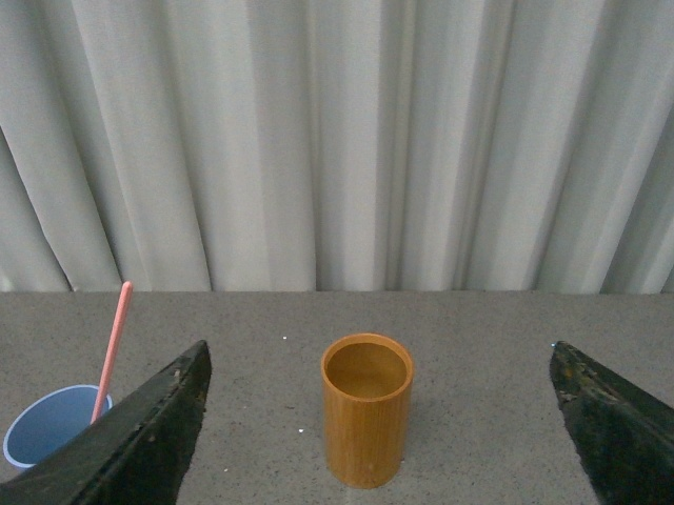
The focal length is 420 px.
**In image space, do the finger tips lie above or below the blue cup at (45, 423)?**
above

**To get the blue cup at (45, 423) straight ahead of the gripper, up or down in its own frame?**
down

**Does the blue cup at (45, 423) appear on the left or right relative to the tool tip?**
left

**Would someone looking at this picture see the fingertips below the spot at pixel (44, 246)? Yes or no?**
yes

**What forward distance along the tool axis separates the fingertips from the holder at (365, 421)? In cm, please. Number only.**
16.3

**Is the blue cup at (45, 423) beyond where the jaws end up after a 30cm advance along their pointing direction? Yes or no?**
no

